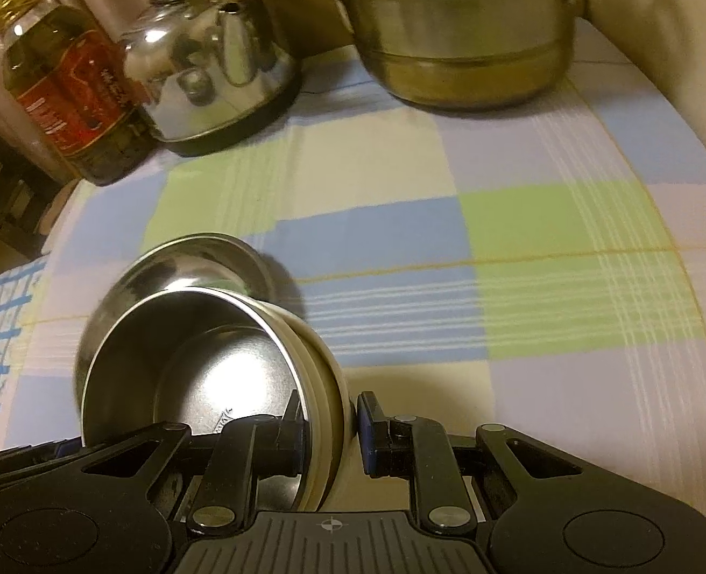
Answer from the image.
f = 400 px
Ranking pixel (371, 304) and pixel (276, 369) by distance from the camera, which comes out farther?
It's pixel (371, 304).

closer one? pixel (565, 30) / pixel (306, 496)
Pixel (306, 496) is closer to the camera.

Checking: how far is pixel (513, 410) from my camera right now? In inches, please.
9.0 inches from the camera.

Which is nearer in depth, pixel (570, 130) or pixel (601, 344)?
Pixel (601, 344) is closer to the camera.

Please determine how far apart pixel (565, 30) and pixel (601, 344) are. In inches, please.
My estimate is 11.8 inches.

